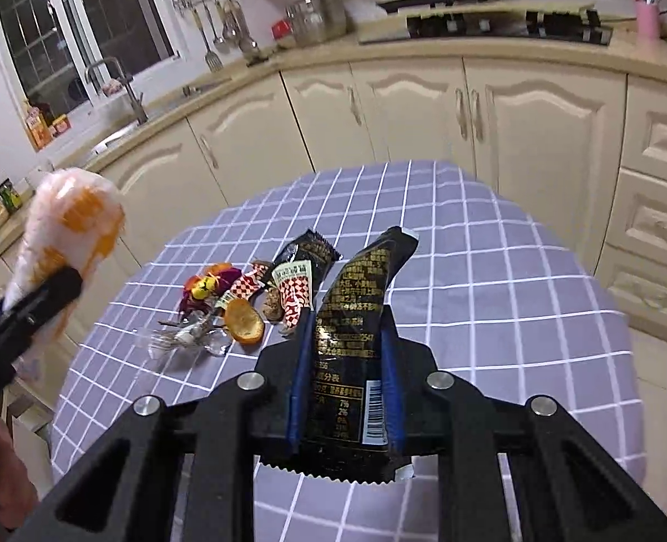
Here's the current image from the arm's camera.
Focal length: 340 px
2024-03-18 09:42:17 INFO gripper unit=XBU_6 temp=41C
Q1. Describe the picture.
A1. A black gripper holds a black and gold wrapper over a round table with a purple checked cloth and a small pile of litter, in a kitchen with cream cabinets.

Q2. Depth-wise, point 390,111 or the point at 509,288: which comes first?
A2. The point at 509,288

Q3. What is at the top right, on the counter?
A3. It is a black gas stove.

Q4. What's the distance to the slippery black wrapper at 352,354 from the camera position?
A4. 0.103 m

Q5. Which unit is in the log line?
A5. The unit is XBU_6.

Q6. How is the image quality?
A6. Indoor light, slightly soft and grainy.

Q7. What is the distance between the camera and point 318,81?
A7. 1.092 m

